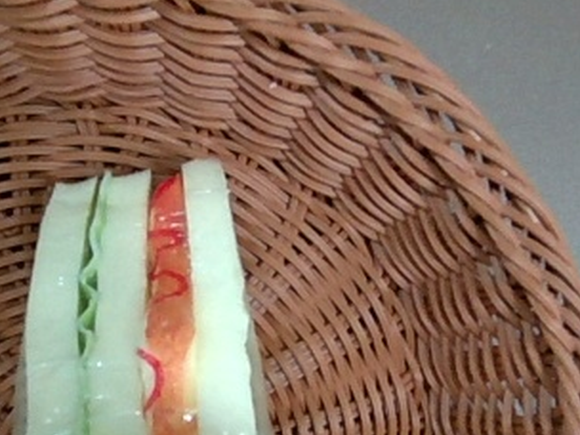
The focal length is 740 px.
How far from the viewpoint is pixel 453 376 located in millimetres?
222

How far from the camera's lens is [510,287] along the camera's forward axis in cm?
19.2

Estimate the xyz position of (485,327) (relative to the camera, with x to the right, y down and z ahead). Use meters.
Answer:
(0.055, 0.031, 0.206)

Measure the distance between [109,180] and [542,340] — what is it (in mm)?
121

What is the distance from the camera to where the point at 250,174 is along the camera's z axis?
0.22 metres

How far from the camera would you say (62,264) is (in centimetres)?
17.7

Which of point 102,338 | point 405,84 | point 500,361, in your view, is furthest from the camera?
point 500,361

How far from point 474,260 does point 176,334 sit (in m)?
0.09

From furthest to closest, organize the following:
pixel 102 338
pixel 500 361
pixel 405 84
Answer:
pixel 500 361
pixel 405 84
pixel 102 338

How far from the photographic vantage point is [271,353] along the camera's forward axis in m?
0.22

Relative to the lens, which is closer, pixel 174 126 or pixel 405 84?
pixel 405 84

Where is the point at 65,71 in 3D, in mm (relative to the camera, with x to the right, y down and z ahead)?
(-60, -38, 201)

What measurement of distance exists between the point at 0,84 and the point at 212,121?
0.189ft

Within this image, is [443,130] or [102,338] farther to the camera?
[443,130]

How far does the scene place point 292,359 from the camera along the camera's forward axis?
21.9 centimetres

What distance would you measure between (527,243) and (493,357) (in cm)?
3.7

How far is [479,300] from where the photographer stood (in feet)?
0.67

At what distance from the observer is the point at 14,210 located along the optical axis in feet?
0.70

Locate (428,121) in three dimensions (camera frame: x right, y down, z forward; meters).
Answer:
(0.033, -0.023, 0.183)

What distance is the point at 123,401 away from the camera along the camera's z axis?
149 mm

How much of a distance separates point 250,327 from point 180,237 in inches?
1.13

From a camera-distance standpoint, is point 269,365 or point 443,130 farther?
point 269,365

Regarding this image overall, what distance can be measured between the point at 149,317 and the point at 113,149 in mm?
70
